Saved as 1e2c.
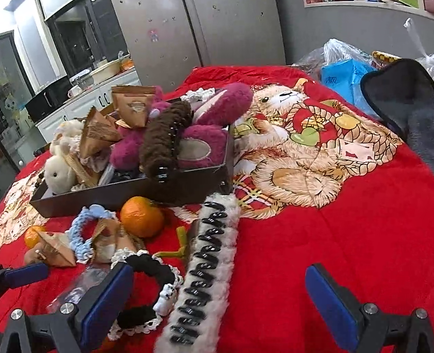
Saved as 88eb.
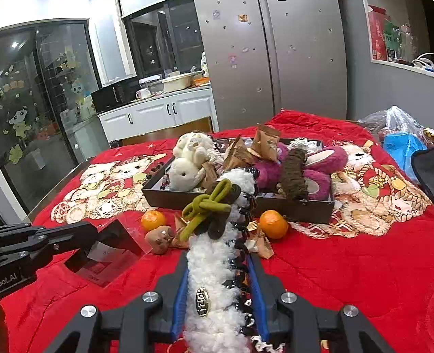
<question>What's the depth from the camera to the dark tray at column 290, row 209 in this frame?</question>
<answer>0.264 m</answer>
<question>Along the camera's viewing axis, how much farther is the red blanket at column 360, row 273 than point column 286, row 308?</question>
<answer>0.116 m</answer>
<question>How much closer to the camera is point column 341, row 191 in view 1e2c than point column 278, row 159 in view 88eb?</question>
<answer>0.162 m</answer>
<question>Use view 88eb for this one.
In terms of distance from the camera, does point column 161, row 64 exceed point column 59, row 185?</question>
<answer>Yes</answer>
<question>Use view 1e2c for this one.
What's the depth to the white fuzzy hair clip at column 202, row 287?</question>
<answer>0.106 m</answer>
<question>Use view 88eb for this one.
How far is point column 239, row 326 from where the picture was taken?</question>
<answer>0.076 m</answer>
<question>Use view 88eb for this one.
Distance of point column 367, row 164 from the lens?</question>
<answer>0.331 m</answer>
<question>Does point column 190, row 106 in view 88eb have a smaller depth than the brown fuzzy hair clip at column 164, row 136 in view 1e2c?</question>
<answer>No</answer>
